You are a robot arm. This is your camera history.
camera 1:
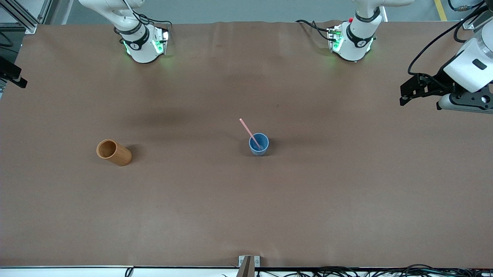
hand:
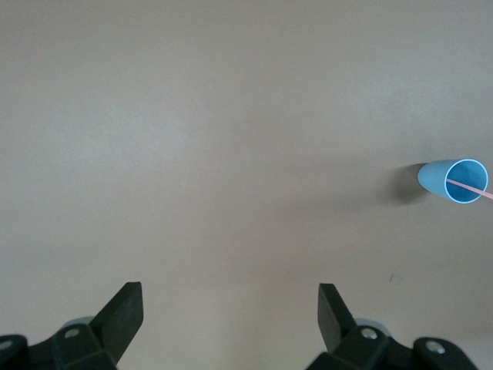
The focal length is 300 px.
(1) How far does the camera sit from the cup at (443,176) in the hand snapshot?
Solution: 20.7 inches
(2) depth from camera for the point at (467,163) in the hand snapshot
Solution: 20.4 inches
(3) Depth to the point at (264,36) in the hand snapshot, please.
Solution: 22.7 inches
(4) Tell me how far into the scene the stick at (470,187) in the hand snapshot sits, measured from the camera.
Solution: 20.0 inches
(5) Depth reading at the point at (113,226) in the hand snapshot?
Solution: 24.5 inches
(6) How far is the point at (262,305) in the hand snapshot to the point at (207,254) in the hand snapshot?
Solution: 6.6 inches
